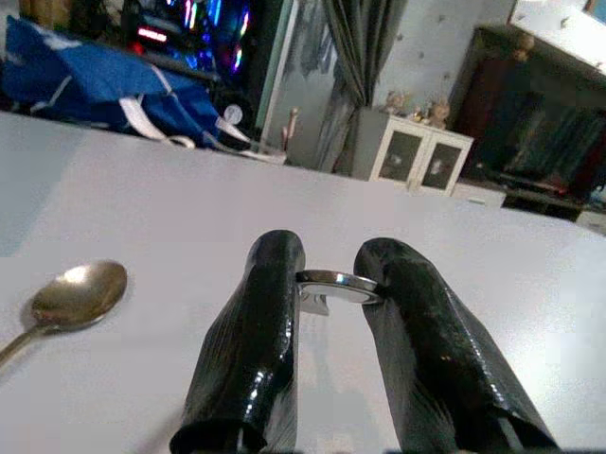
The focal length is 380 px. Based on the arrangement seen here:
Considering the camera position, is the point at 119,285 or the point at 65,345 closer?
the point at 65,345

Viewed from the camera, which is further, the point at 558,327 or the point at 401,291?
the point at 558,327

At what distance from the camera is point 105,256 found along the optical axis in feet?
0.893

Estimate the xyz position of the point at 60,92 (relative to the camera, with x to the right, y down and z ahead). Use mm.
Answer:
(-430, -232, 664)

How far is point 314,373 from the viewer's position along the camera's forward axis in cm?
21.8

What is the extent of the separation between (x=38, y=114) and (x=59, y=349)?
0.651m

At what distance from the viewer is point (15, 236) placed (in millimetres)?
265

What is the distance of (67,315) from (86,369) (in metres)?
0.040

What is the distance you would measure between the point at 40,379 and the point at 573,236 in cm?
102.0

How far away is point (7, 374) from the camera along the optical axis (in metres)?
0.166

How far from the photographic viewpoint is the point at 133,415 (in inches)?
6.43

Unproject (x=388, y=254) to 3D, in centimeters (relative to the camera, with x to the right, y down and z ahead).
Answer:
(2.0, 0.7, 9.2)

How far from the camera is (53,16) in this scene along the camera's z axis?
90.5cm

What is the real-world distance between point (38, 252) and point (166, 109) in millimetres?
570

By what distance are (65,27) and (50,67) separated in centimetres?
42.9

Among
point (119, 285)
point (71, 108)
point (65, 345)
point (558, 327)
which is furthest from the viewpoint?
point (71, 108)

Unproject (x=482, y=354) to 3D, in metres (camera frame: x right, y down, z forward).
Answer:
(0.029, 0.021, 0.063)

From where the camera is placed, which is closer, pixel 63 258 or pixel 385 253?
pixel 385 253

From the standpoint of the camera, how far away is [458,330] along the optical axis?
0.065 metres

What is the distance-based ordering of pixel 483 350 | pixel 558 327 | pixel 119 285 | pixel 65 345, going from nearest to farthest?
pixel 483 350 < pixel 65 345 < pixel 119 285 < pixel 558 327

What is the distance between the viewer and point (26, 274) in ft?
0.753

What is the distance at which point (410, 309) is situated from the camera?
2.82 inches

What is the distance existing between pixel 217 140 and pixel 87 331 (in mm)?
672
